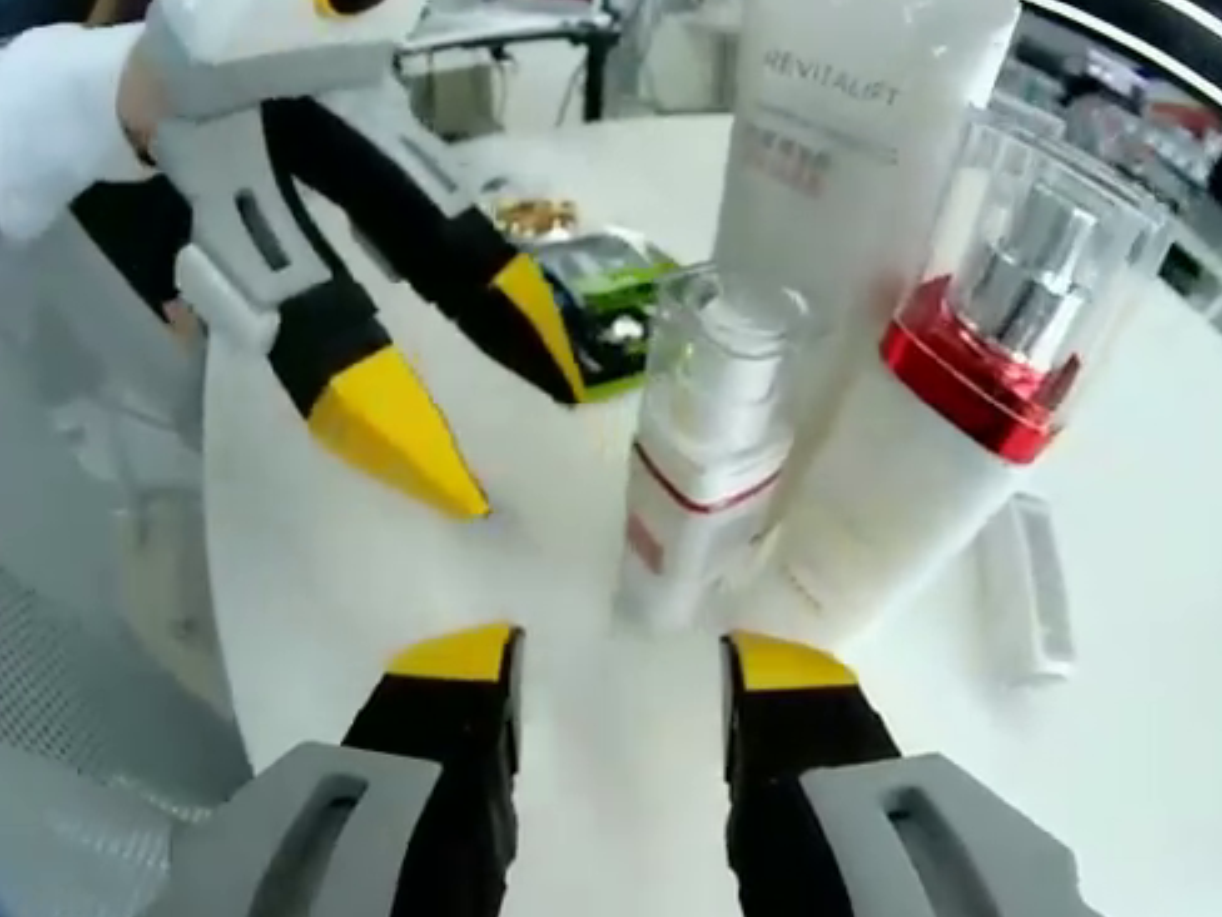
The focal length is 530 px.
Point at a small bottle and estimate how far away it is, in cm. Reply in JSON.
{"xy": [712, 439], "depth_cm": 10.0}
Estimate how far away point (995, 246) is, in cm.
6.8
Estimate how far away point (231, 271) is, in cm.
9.3
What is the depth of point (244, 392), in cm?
22.9
